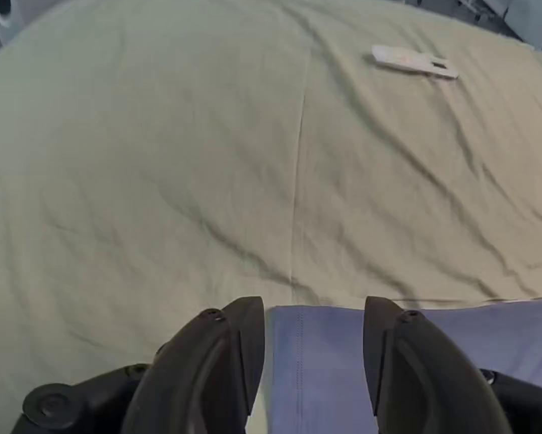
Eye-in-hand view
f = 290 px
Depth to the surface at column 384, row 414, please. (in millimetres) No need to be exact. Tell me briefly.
Approximately 74 mm.
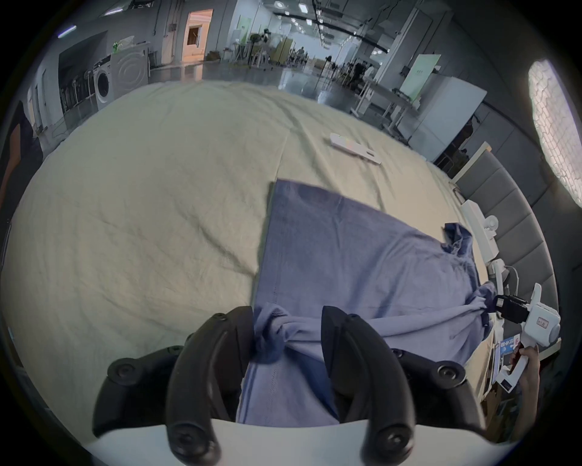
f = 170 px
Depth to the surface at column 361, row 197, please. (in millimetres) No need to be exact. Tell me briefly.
Approximately 293 mm.
